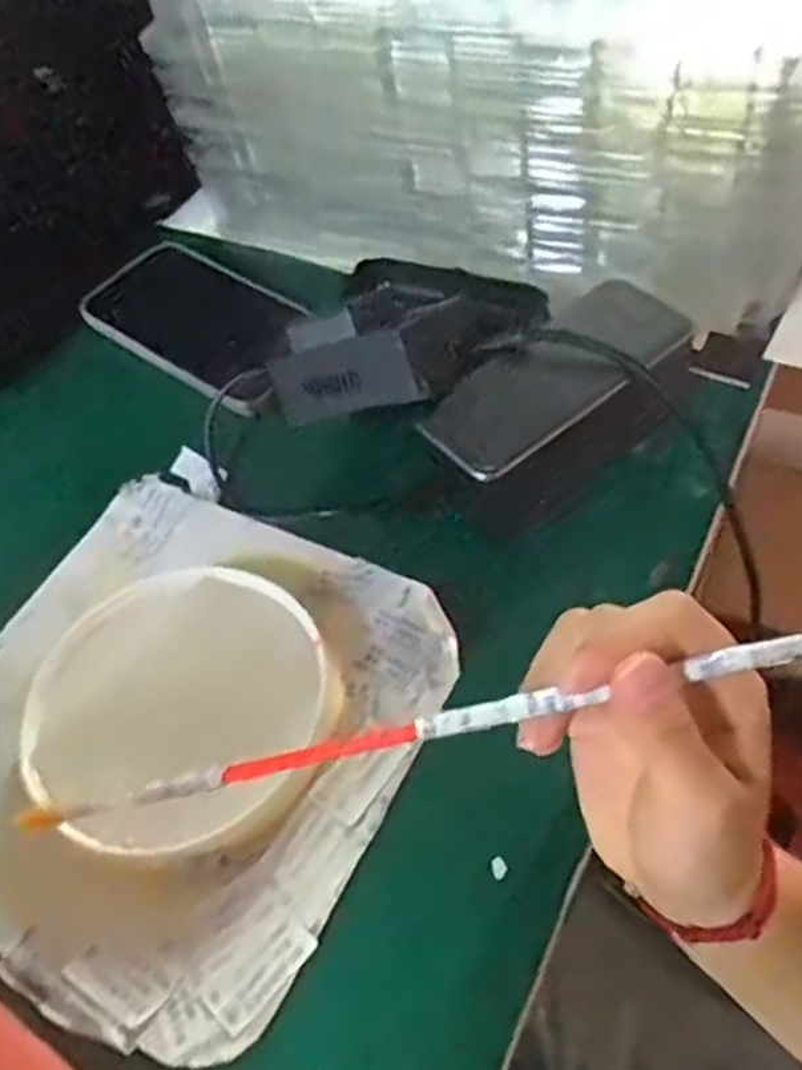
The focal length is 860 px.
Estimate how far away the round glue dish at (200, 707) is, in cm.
33.7
